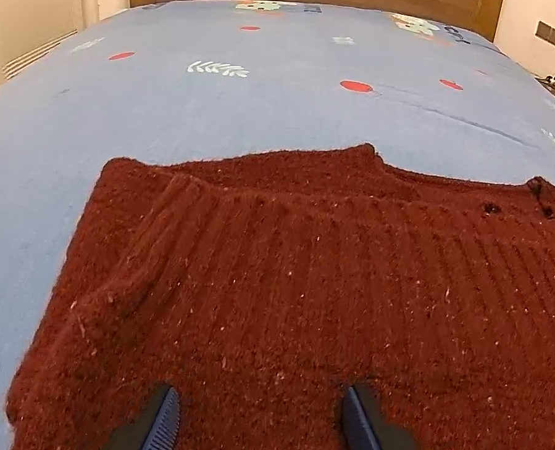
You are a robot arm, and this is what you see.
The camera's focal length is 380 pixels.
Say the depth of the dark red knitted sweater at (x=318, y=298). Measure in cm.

15.2 cm

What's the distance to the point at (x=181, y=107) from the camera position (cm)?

39.9 cm

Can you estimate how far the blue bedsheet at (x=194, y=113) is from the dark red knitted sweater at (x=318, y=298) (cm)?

29.5 cm

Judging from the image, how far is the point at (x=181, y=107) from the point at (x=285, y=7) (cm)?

97.7 cm

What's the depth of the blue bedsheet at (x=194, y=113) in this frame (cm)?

38.7 cm

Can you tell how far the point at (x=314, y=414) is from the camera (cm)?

11.2 cm

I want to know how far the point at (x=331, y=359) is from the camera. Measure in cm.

12.9 cm

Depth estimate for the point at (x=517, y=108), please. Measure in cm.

60.6 cm

